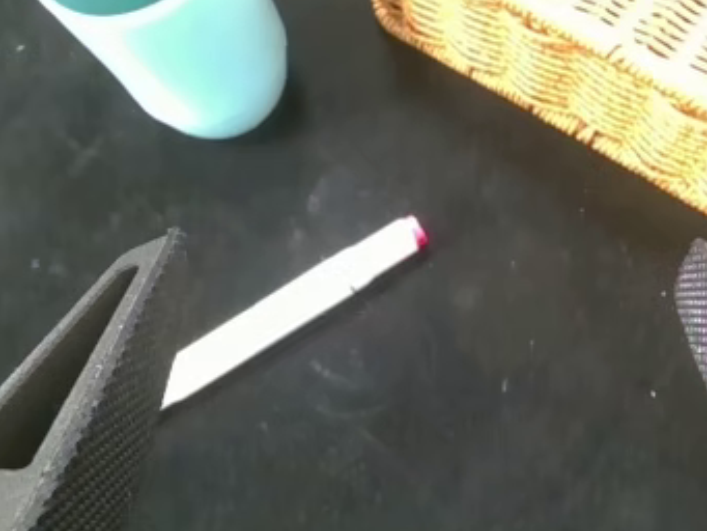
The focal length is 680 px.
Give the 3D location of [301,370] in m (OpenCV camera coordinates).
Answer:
(-0.021, 0.044, 0.284)

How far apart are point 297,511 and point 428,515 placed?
0.05m

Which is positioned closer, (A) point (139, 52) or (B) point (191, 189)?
(A) point (139, 52)

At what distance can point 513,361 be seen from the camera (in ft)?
0.88

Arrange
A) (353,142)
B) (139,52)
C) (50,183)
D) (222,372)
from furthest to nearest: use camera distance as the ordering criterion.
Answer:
(50,183) > (353,142) > (222,372) > (139,52)

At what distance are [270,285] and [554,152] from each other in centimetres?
13.7

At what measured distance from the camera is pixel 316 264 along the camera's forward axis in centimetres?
29.8

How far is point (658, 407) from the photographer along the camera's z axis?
0.824ft

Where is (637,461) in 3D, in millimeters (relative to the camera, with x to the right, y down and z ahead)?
(107, 74, 246)

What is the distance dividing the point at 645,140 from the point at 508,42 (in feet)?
0.22

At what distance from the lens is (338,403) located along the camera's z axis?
27.6 cm

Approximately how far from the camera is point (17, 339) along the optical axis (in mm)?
313

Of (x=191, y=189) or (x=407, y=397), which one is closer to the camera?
(x=407, y=397)

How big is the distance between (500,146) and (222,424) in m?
0.17

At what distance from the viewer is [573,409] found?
0.26 m

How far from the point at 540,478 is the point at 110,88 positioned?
27.7 cm

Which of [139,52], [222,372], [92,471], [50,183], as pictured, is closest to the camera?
[92,471]

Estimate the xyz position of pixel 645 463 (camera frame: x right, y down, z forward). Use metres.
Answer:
(0.110, 0.075, 0.245)

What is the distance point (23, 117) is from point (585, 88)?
0.907ft

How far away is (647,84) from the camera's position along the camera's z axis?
0.23 meters

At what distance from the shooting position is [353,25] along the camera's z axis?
33.4 centimetres

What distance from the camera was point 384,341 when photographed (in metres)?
0.28
